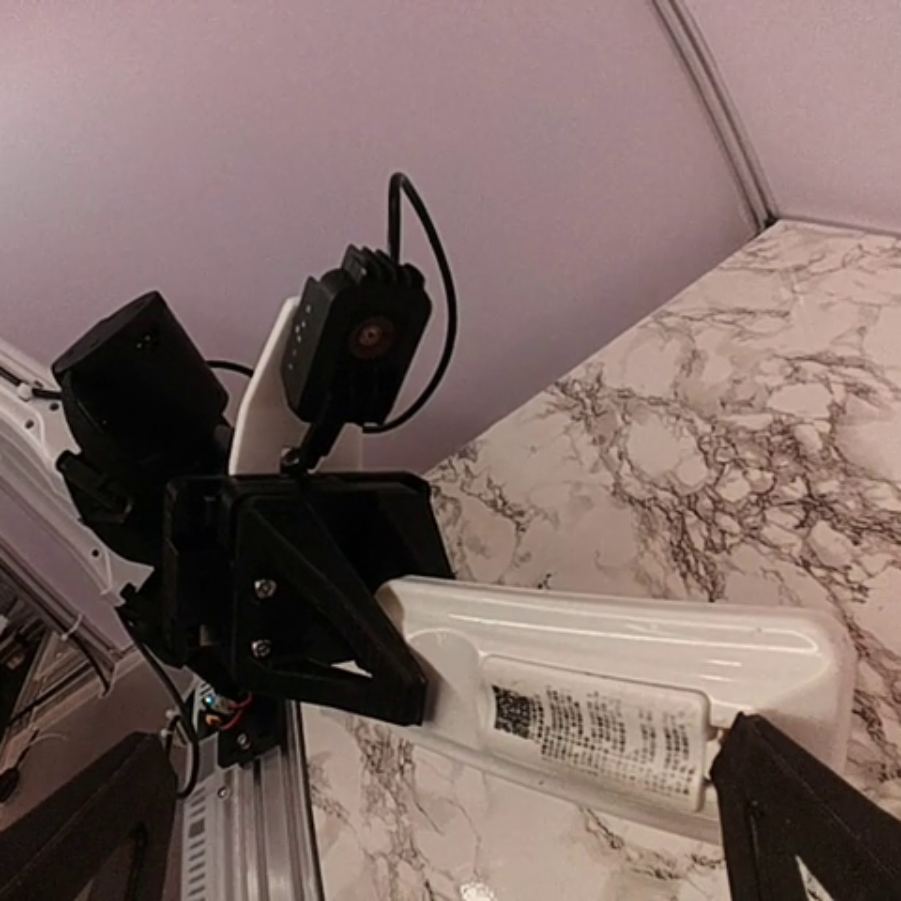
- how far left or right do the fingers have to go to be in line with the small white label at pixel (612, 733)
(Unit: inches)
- 1.3 inches right
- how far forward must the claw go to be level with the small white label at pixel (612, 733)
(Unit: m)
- Around 0.016 meters
